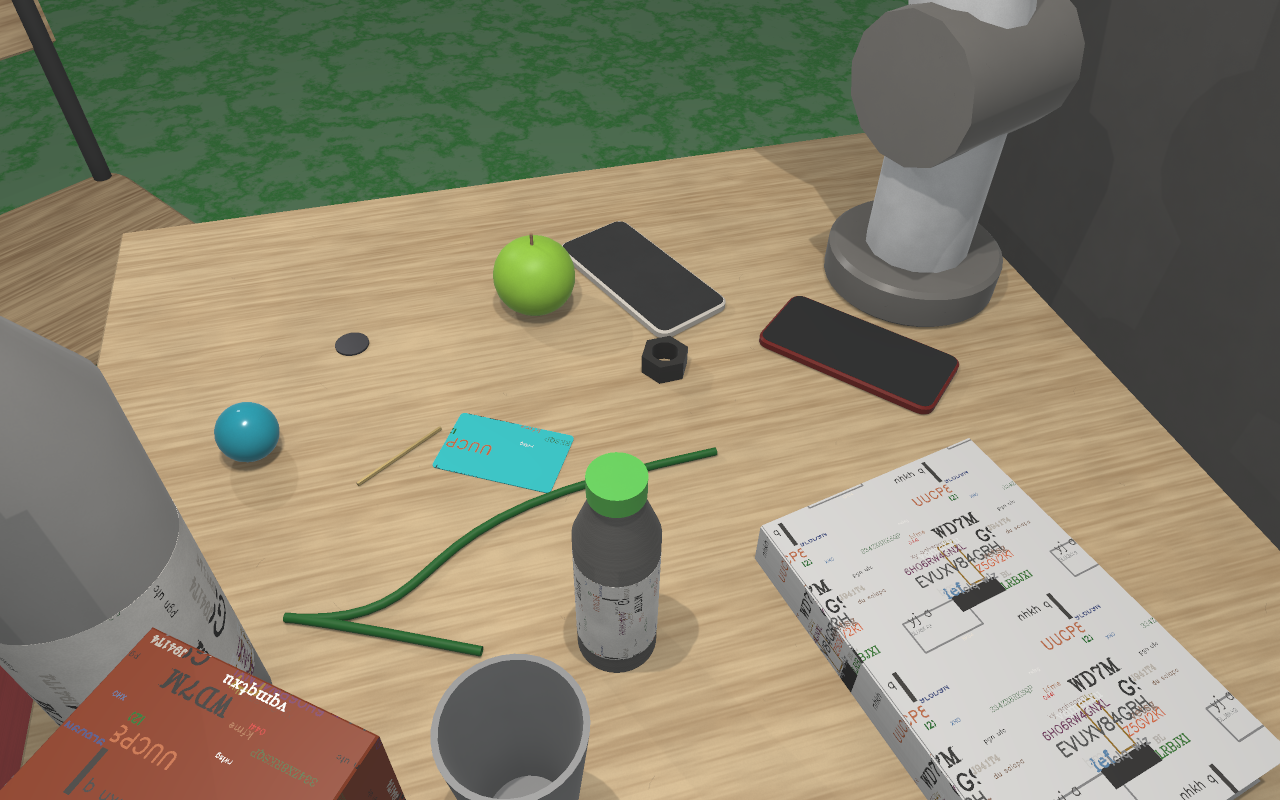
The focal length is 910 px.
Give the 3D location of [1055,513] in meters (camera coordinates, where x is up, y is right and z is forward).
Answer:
(-0.075, 0.276, 0.606)

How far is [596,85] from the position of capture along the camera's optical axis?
9.133ft

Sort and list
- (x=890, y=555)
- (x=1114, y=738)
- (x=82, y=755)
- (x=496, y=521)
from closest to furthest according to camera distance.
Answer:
(x=82, y=755)
(x=1114, y=738)
(x=890, y=555)
(x=496, y=521)

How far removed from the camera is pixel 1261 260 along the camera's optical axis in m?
0.68

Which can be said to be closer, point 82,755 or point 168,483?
point 82,755

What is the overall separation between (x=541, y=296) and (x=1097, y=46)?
1.753ft

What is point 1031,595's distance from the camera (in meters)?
0.52

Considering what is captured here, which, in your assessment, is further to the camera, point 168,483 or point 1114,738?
point 168,483

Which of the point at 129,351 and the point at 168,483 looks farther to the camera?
the point at 129,351

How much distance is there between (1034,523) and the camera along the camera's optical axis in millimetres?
557

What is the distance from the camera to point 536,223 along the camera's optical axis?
83.2 cm

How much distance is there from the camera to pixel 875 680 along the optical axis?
483mm

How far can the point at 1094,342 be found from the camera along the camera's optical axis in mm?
866

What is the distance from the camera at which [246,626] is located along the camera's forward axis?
53.6cm

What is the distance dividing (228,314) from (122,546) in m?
0.42

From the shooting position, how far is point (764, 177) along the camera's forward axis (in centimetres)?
89.4

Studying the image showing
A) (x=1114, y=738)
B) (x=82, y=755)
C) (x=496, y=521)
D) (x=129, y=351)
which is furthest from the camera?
(x=129, y=351)

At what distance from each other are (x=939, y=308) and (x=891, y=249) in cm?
6.1

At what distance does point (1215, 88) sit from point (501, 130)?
2132mm

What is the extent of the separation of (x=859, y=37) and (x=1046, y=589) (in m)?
2.91

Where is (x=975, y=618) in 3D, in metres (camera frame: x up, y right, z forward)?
(-0.122, 0.188, 0.509)

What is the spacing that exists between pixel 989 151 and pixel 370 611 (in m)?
0.53

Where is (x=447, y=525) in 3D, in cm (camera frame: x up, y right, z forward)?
(-8.1, -12.5, 59.0)
